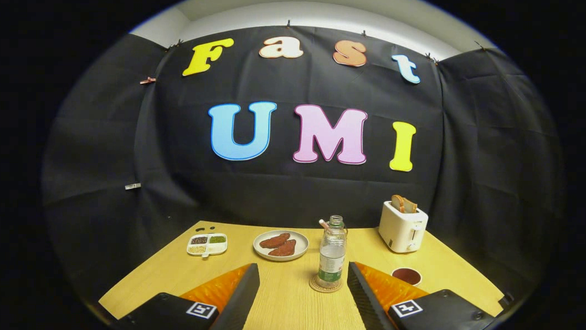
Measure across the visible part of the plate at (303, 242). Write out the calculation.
Actual size ≈ 20.8 cm
Edge pixels: (253, 245), (308, 245)
Apparent size = 308 - 253 = 55 px
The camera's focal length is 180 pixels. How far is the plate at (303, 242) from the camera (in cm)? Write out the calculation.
Distance = focal length * actual size / apparent size = 180 * 20.8 / 55 = 68.1 cm
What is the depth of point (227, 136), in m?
0.753
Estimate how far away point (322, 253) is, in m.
0.404
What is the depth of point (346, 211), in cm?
89.5
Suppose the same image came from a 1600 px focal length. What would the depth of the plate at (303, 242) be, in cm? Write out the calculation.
Distance = focal length * actual size / apparent size = 1600 * 20.8 / 55 = 605.1 cm
